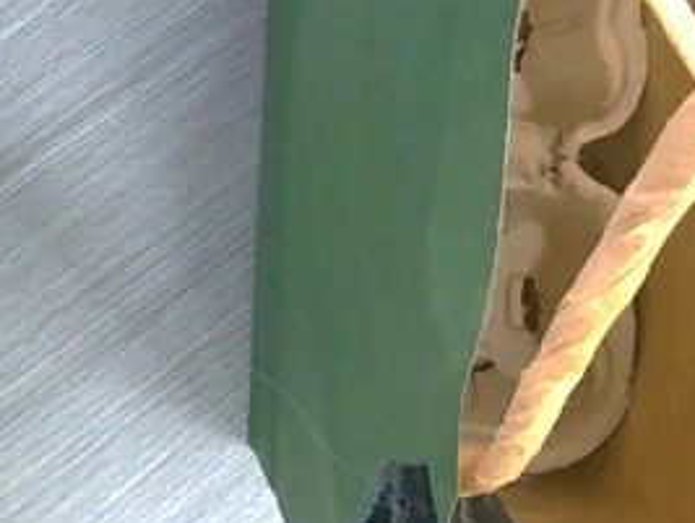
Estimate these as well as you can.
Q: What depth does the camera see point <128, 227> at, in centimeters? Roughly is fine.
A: Approx. 35 centimeters
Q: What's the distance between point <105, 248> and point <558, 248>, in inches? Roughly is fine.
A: Approx. 6 inches
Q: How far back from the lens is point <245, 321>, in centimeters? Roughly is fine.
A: Approx. 36 centimeters
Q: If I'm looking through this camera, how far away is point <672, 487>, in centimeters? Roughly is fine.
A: Approx. 29 centimeters
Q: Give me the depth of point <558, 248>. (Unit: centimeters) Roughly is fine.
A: Approx. 35 centimeters
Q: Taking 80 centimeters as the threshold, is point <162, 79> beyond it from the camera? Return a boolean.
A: False
